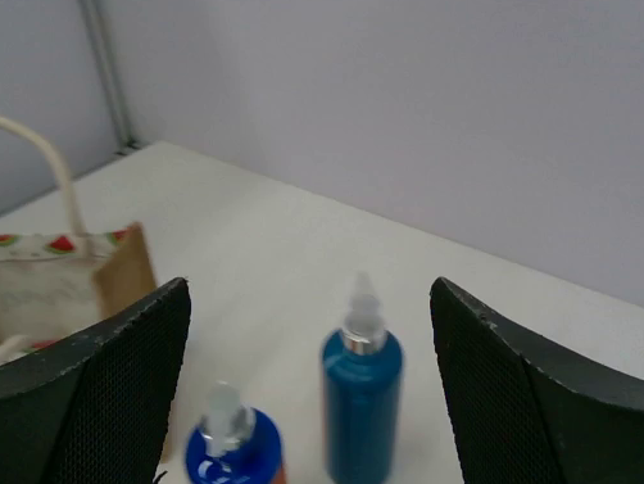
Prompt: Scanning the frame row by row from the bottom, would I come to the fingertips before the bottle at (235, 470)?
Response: no

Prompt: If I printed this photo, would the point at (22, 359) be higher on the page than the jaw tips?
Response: no

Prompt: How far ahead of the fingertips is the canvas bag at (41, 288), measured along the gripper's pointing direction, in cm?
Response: about 16.4 centimeters

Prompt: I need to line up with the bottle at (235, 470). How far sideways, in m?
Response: 0.042 meters left

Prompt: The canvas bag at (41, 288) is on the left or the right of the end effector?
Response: left

